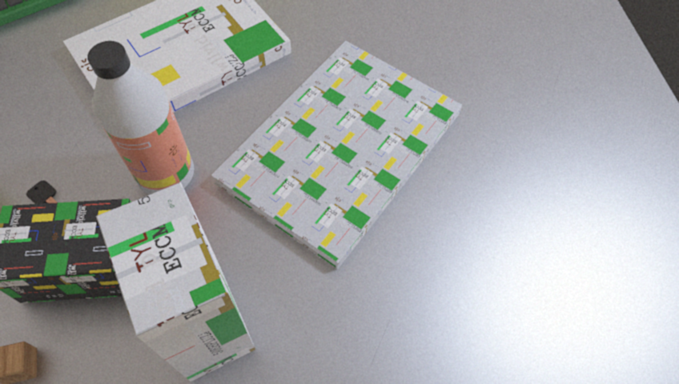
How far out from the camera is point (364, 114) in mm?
614

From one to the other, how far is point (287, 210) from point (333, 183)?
5.7 cm

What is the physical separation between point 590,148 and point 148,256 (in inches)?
19.38

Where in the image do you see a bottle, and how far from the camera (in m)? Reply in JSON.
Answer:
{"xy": [138, 120], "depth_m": 0.470}

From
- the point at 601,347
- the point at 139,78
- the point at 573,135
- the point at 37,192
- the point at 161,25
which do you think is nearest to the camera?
the point at 139,78

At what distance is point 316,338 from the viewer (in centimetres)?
50.8

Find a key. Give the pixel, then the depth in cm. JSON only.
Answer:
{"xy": [42, 193], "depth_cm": 57.4}

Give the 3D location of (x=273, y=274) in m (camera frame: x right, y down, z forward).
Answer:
(-0.065, 0.082, 0.538)

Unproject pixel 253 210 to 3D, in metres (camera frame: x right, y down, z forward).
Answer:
(-0.090, 0.020, 0.572)

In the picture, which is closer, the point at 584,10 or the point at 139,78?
the point at 139,78

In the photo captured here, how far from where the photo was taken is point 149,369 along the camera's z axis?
19.37 inches

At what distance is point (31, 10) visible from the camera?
2.297ft

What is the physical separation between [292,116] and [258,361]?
0.266 m

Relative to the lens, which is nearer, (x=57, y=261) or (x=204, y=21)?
(x=57, y=261)

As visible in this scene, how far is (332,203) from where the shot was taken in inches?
21.96

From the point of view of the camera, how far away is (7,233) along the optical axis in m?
0.484

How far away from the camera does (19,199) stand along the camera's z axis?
22.57 inches

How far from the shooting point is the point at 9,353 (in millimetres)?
470

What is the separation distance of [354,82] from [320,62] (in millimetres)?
64
